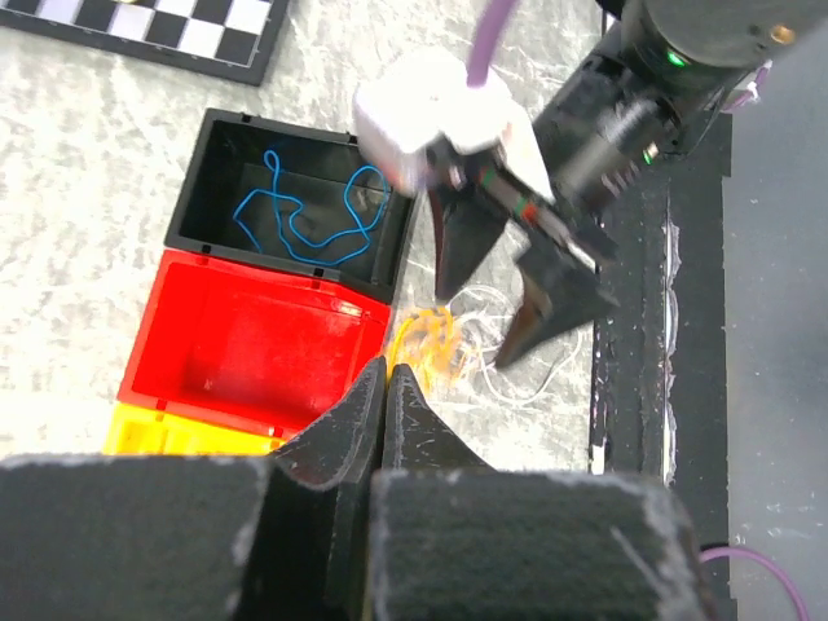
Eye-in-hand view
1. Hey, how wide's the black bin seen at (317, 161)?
0.118 metres
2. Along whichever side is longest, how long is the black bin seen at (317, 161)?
0.182 metres
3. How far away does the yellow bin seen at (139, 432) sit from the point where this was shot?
0.385 metres
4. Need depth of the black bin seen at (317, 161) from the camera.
0.442 metres
